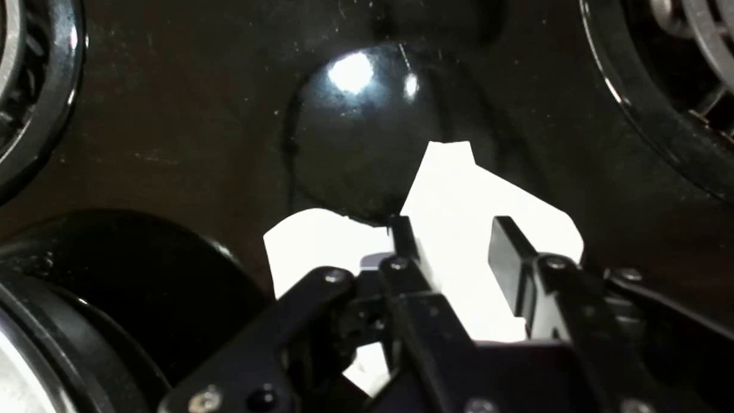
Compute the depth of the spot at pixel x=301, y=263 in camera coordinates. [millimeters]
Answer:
199
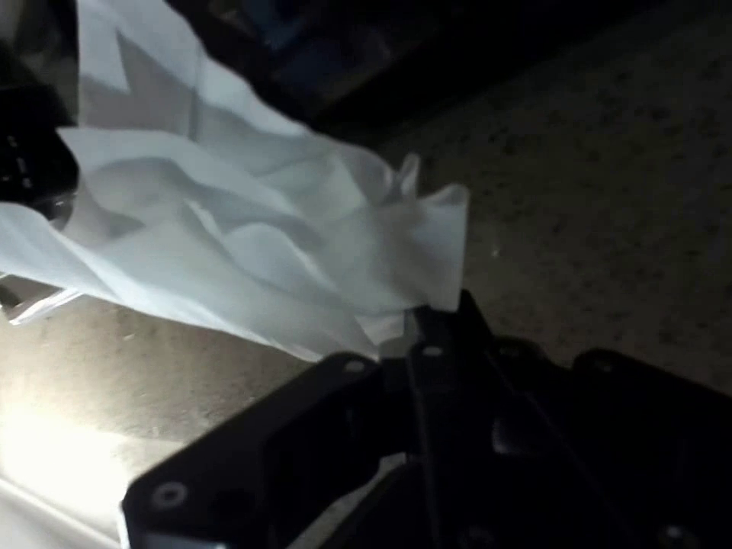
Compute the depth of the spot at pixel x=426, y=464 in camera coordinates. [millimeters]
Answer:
85
